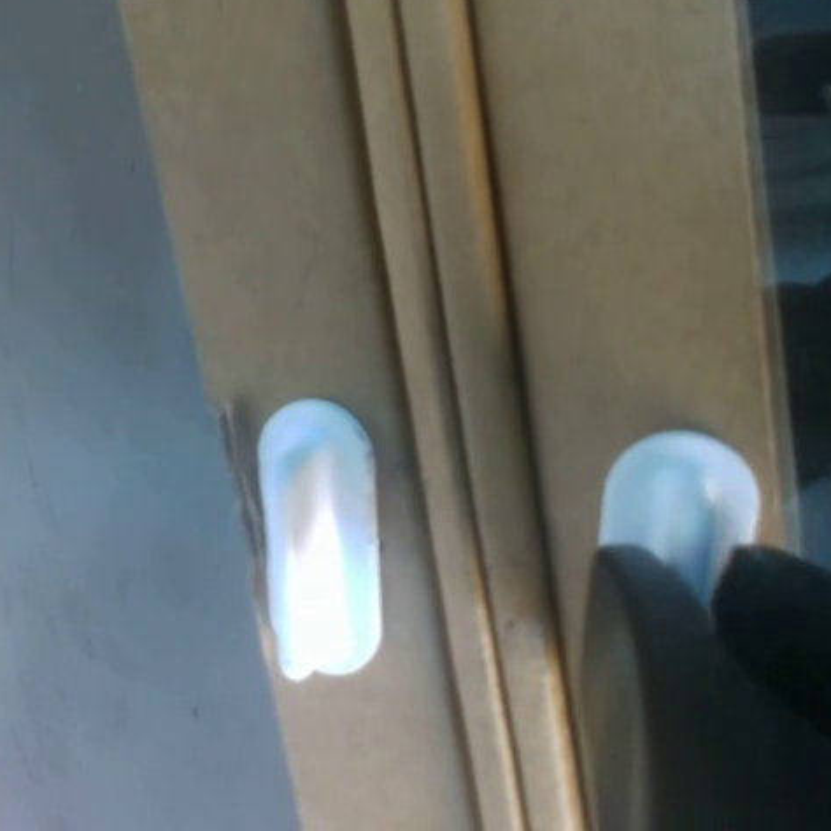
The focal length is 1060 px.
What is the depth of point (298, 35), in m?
0.121
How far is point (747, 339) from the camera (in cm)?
11.2
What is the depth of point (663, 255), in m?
0.112
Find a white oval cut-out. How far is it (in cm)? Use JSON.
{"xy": [314, 449], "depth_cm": 13.2}
